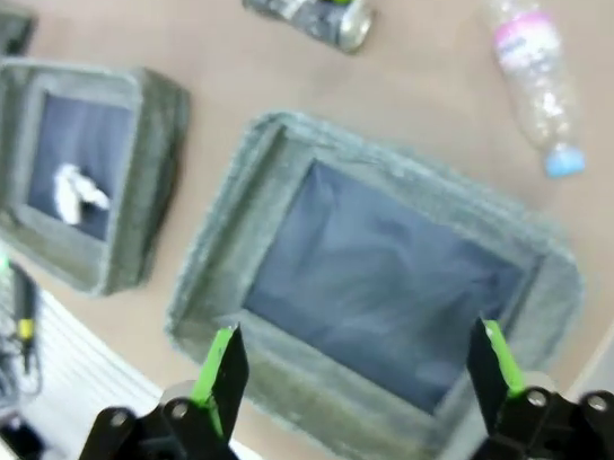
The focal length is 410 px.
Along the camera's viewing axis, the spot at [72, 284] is 37.1 cm out.
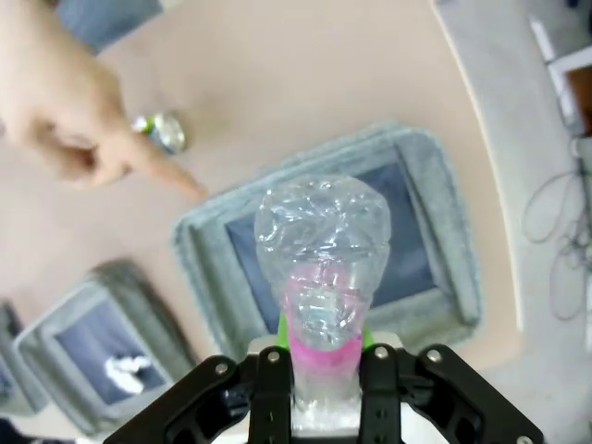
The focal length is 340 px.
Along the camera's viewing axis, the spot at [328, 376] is 10.4 cm out.
